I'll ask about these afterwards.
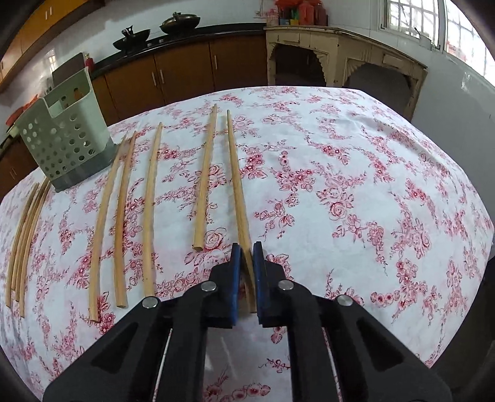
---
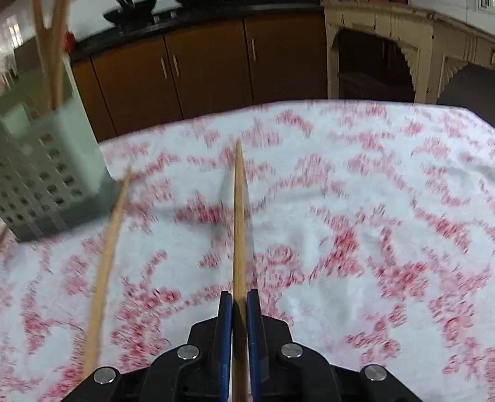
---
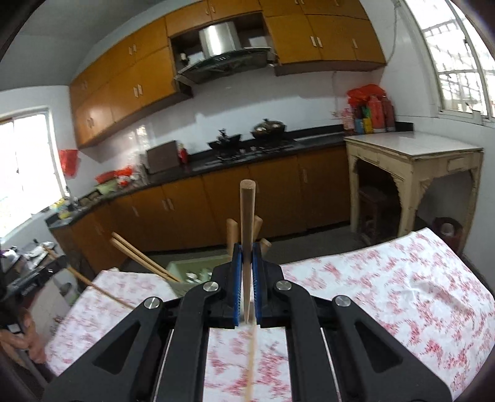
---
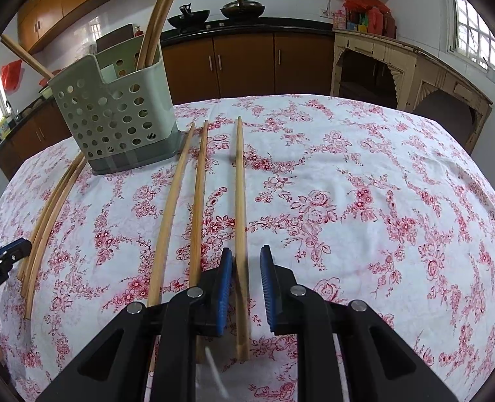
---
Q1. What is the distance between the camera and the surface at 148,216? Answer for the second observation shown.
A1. Around 8.4 inches.

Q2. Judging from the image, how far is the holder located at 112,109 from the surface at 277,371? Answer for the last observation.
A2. 9.7 inches or so.

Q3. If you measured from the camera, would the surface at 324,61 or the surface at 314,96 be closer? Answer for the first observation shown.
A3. The surface at 314,96 is the nearer one.

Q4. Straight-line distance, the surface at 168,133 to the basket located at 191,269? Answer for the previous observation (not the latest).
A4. Best guess: 76.8 inches.

